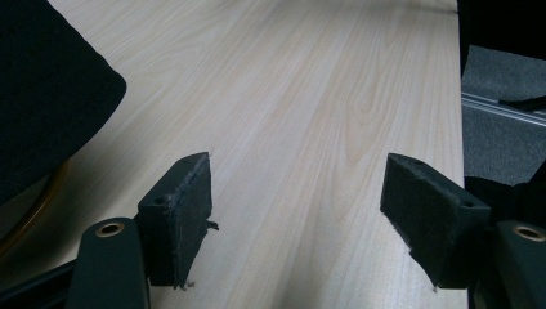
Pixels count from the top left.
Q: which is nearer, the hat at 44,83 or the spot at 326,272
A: the hat at 44,83
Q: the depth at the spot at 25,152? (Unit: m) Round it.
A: 0.09 metres
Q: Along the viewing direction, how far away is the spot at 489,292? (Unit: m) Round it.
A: 0.06 metres
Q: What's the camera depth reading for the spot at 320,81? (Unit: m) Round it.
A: 0.24 metres
